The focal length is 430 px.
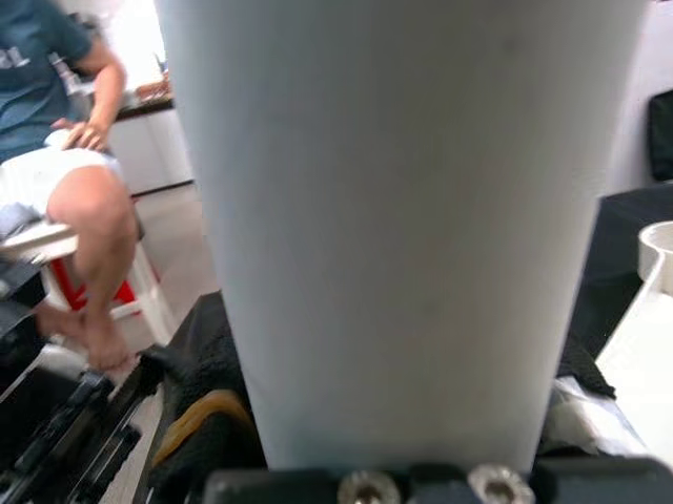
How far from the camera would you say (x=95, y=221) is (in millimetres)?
907

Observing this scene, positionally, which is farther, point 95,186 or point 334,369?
point 95,186

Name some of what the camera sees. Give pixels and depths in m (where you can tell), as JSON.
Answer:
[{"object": "person", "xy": [63, 158]}, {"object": "leg", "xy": [410, 231], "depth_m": 0.047}]

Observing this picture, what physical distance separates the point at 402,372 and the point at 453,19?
42mm

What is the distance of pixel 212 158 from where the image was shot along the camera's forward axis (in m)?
0.052

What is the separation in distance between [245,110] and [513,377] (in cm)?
5.1

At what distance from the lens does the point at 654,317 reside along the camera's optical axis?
303mm

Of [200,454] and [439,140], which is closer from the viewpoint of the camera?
[439,140]

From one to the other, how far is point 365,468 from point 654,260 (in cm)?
37.9

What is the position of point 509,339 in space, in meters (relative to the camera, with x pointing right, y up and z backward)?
(0.023, -0.012, -0.056)

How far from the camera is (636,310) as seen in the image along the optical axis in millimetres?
312

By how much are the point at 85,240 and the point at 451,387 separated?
3.357ft

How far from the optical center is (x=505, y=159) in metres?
0.044

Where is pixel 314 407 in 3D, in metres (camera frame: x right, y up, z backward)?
(-0.004, -0.024, -0.062)

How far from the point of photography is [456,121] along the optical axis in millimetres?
42

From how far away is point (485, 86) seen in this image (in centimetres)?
4.1

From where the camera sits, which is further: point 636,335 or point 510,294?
point 636,335

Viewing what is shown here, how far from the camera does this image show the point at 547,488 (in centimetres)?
5.6
